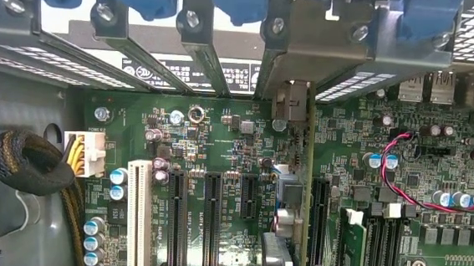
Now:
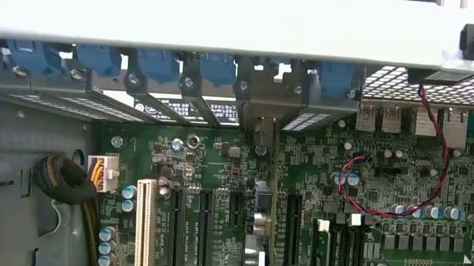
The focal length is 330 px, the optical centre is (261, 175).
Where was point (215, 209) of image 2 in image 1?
[223, 196]
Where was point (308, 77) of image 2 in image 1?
[376, 13]
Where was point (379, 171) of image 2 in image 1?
[424, 152]
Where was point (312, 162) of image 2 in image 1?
[341, 140]
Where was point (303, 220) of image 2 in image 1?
[328, 209]
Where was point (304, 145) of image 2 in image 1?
[332, 119]
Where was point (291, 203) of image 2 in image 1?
[316, 190]
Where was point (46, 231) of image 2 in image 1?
[12, 228]
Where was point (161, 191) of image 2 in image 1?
[158, 176]
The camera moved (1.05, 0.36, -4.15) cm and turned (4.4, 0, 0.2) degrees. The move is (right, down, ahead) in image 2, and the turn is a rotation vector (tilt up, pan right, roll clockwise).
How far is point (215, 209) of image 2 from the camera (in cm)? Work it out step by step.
In image 1: (223, 196)
Lens distortion: small
Without the rotation = (223, 196) rotated by (-4.4, 0, -0.2) degrees = (223, 222)
Shift in y = 222 − 209 = 13 px
Pixels from centre = 222 − 175 = 47 px
Depth = (focal length × move down − pixels from centre × move ahead) ÷ shift = (330 × 0.36 − 47 × (-4.15)) ÷ 13 = (118.8 − (-195.05)) ÷ 13 = 313.85 ÷ 13 = 24.1 cm
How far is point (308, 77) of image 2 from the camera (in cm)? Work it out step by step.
In image 1: (376, 13)
Lens distortion: small
Without the rotation = (376, 13) rotated by (-4.4, 0, -0.2) degrees = (372, 43)
Shift in x = 372 − 308 = 64 px
Pixels from centre = 372 − 261 = 111 px
Depth = (focal length × move right − pixels from centre × move ahead) ÷ shift = (330 × 1.05 − 111 × (-4.15)) ÷ 64 = (346.5 − (-460.65)) ÷ 64 = 807.15 ÷ 64 = 12.6 cm
